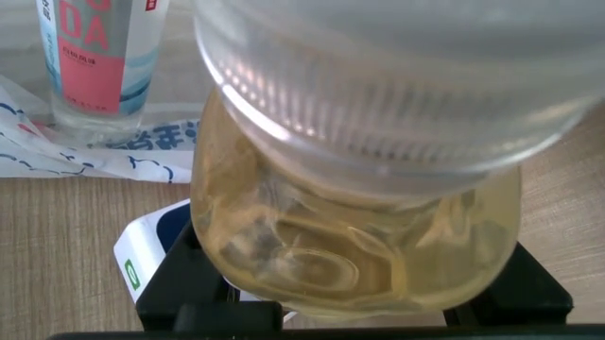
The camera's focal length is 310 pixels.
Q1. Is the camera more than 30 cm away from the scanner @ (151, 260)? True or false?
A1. False.

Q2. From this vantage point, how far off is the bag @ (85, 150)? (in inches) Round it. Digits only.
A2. 7

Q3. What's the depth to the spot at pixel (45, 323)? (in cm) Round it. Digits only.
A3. 17

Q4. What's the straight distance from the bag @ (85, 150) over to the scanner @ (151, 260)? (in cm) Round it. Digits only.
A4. 7

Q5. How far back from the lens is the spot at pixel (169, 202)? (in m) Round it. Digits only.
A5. 0.23

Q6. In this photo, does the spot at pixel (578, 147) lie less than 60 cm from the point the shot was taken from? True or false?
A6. True.

